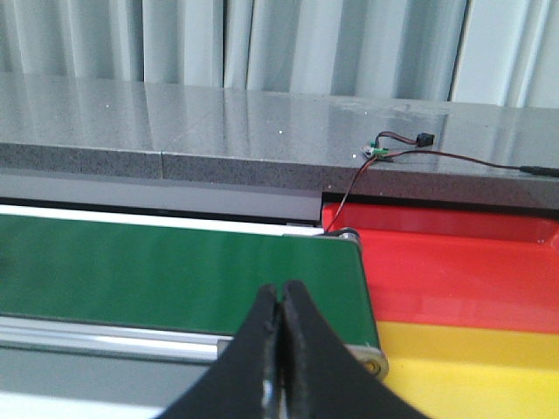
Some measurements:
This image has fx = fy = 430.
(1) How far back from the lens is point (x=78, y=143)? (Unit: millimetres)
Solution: Somewhere near 609 millimetres.
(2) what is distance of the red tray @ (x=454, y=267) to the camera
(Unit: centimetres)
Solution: Somewhere near 52.2 centimetres.
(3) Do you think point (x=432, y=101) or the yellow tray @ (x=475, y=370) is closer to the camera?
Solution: Going with the yellow tray @ (x=475, y=370).
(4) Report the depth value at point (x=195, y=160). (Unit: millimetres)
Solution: 589 millimetres.
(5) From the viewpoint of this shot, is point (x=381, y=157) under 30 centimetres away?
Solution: nope
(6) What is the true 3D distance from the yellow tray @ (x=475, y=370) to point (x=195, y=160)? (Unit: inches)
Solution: I get 16.1 inches.
